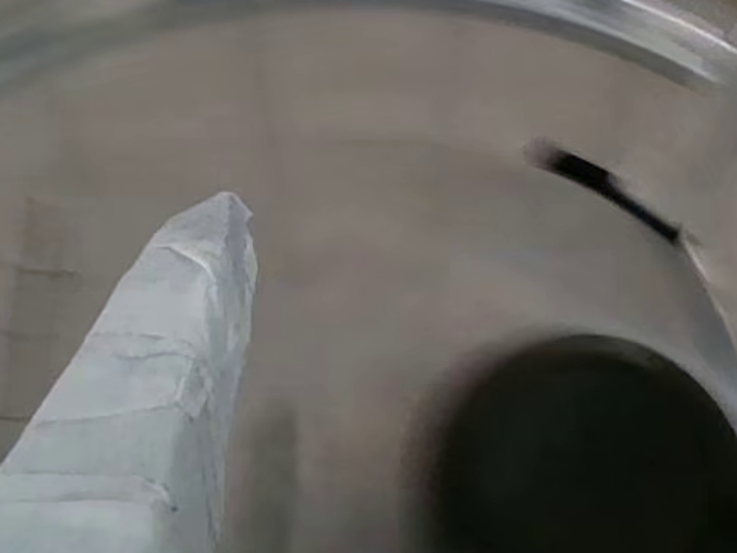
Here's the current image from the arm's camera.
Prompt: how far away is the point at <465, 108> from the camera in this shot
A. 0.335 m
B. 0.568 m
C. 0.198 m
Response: C. 0.198 m

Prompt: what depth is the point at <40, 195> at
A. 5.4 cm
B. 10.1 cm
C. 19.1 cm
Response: C. 19.1 cm

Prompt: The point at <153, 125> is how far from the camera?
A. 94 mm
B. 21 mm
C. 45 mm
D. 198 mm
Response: D. 198 mm

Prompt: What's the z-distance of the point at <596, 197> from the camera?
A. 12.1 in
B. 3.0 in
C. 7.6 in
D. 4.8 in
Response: C. 7.6 in

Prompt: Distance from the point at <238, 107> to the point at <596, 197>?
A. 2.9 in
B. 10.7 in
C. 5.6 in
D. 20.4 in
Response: A. 2.9 in

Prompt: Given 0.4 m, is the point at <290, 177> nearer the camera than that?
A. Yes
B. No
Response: A. Yes

